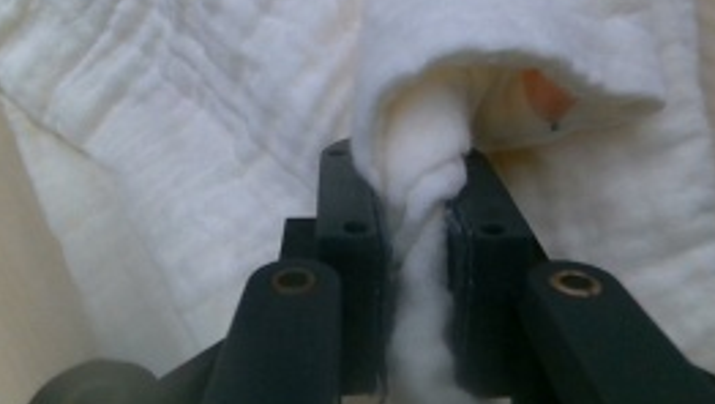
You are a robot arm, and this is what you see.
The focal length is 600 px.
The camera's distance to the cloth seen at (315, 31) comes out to 142 mm.
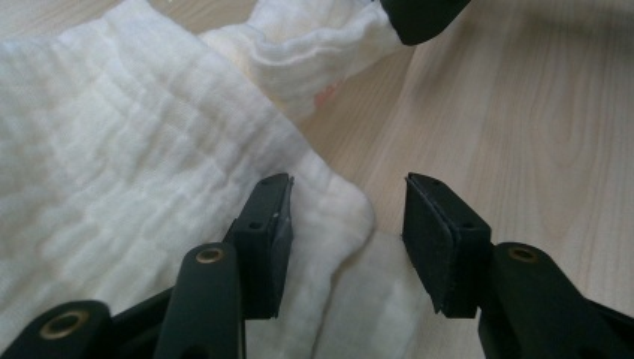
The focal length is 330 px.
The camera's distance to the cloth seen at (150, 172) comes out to 81 mm.
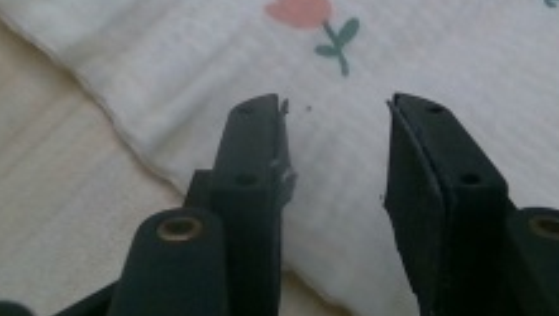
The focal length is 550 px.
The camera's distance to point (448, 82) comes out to 148 mm.
